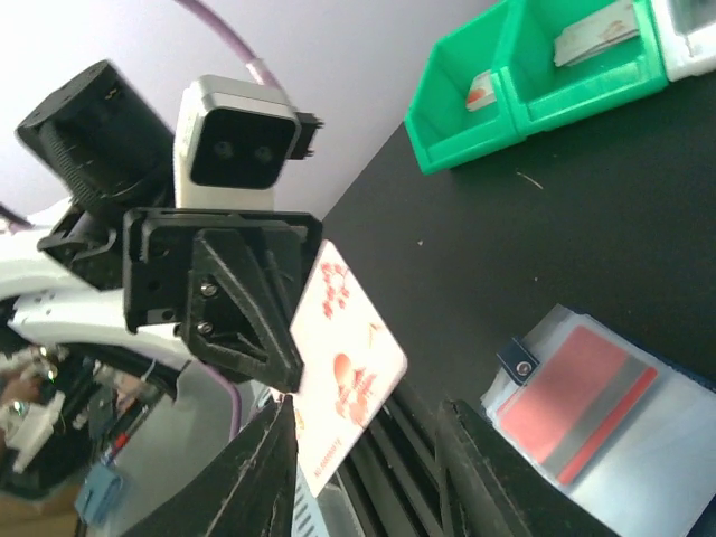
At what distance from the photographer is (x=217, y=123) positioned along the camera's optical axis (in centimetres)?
17.3

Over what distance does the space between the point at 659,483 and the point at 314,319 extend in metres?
0.196

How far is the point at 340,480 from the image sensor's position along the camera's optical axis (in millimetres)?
377

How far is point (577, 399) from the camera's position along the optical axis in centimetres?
26.4

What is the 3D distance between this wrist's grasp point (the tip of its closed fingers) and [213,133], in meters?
0.134

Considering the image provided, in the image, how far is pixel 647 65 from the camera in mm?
330

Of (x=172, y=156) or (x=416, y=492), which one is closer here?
(x=172, y=156)

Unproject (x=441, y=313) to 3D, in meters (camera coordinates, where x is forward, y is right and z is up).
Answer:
(0.404, 0.081, -0.040)

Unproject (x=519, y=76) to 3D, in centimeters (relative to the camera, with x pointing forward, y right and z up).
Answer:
(40.8, 15.6, 18.1)

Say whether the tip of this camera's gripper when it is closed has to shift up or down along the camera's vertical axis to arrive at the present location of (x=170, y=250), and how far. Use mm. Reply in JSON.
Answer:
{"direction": "up", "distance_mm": 42}

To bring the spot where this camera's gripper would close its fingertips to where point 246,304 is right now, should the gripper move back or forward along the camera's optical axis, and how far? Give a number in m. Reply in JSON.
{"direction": "forward", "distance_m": 0.085}

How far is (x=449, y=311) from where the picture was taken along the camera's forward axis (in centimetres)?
39.9

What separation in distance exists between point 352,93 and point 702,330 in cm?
59.5

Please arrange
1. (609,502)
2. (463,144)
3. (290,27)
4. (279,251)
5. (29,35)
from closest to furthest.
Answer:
1. (279,251)
2. (609,502)
3. (463,144)
4. (29,35)
5. (290,27)

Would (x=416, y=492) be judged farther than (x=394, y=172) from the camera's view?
No

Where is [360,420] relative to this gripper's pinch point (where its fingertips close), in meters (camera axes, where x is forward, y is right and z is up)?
(0.040, 0.000, -0.013)

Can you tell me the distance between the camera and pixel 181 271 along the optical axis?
208mm

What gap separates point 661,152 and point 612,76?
75 millimetres

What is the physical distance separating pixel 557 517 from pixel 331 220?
2.087 ft

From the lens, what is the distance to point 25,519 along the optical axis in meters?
2.345

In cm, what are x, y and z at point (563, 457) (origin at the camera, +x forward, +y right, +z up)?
(25.5, 12.3, -11.0)

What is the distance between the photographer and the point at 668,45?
316 mm

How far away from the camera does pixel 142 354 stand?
73.7cm

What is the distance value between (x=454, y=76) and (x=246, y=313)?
0.485 m

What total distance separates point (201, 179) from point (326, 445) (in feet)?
0.408

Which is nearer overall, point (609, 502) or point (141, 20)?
point (609, 502)

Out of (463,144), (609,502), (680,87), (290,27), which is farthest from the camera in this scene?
(290,27)
